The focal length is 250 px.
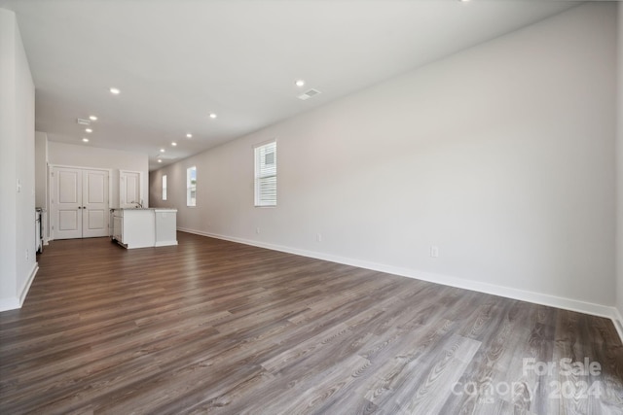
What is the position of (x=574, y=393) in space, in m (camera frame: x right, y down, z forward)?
(1.34, 0.95, 1.28)

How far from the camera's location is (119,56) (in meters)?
2.98

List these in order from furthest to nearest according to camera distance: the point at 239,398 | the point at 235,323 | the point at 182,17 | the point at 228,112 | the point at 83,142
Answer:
1. the point at 83,142
2. the point at 228,112
3. the point at 182,17
4. the point at 235,323
5. the point at 239,398

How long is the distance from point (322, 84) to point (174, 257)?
3.94 meters

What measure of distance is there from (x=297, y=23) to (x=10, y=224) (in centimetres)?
326

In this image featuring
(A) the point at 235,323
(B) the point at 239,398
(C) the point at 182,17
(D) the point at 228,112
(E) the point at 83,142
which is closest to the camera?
(B) the point at 239,398

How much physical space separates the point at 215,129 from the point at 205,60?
2.91 meters

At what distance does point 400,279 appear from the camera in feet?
10.5

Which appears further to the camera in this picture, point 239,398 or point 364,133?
point 364,133

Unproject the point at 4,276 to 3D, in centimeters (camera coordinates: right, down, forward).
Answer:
(-271, 61, 221)

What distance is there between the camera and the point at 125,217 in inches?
215

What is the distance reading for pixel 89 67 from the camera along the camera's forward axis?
320 centimetres

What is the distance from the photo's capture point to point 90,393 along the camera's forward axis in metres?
1.23

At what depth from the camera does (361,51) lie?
2916 millimetres

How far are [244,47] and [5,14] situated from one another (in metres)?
2.09

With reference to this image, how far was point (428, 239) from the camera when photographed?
3.16 metres

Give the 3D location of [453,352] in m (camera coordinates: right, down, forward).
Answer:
(0.92, 0.94, 1.62)

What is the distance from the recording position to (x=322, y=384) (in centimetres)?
132

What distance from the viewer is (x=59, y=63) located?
3.12 meters

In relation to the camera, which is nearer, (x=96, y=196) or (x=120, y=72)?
(x=120, y=72)

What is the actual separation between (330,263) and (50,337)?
3.15 meters

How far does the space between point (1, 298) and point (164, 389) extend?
219cm

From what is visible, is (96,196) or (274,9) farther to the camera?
(96,196)
